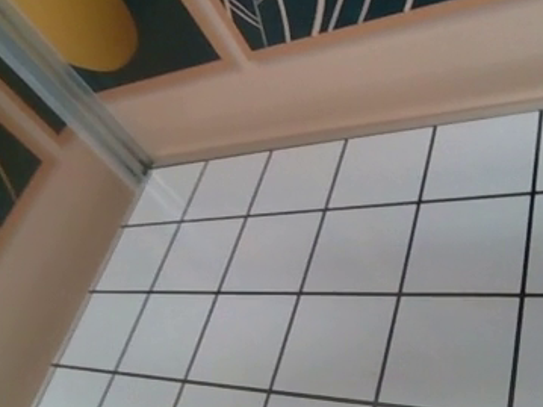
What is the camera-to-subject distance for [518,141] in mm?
557

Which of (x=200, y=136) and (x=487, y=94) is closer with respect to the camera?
(x=487, y=94)

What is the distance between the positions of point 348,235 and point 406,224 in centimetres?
5.7

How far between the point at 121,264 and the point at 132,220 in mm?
72

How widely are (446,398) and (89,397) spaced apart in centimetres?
37.8

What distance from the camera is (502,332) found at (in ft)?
1.463

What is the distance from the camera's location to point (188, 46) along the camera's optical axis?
69.2 centimetres

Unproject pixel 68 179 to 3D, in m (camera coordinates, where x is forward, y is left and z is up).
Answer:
(0.806, 0.273, 0.032)

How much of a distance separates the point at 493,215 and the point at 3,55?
0.593 meters

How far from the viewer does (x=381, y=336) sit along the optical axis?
0.494 meters

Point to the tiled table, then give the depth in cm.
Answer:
[442,244], 52.4 cm

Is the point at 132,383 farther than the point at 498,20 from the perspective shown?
Yes

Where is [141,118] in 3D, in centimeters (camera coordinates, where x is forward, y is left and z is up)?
(82.6, 17.7, 11.4)

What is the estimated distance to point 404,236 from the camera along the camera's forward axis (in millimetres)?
550

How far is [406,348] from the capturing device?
1.562ft

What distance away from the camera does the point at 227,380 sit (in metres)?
0.541

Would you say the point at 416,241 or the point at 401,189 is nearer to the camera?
the point at 416,241

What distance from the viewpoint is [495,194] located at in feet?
1.740
